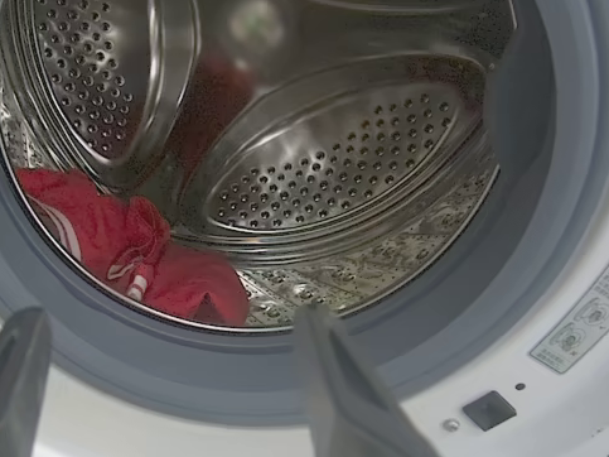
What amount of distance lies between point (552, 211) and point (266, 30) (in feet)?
1.353

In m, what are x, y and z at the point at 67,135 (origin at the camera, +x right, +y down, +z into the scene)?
(-0.272, -0.109, 0.694)

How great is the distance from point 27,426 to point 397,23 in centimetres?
63.4

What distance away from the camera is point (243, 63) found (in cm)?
66.9

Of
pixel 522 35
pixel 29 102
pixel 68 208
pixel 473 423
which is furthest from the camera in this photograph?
pixel 29 102

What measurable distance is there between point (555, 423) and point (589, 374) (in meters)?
0.035

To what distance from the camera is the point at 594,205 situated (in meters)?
0.321

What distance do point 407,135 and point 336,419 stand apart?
67.3cm

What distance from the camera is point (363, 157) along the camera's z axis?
0.741m

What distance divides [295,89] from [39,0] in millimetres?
288

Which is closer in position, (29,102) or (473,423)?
(473,423)

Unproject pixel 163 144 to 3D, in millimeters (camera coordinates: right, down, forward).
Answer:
(-162, -96, 706)

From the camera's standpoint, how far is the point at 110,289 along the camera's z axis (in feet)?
1.423

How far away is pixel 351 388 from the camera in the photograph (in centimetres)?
8.6

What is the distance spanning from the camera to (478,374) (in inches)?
14.59

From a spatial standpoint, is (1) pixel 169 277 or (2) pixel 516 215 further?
(1) pixel 169 277

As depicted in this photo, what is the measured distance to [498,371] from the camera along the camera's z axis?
369 millimetres

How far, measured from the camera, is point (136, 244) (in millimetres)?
533

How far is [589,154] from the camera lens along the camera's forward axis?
31.0cm

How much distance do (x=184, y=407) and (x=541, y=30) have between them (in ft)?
0.893

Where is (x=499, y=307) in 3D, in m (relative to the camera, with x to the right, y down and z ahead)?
(0.100, 0.042, 0.346)

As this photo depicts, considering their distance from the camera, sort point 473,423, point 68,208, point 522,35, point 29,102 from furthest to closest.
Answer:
point 29,102 → point 68,208 → point 473,423 → point 522,35

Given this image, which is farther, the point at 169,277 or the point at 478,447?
the point at 169,277
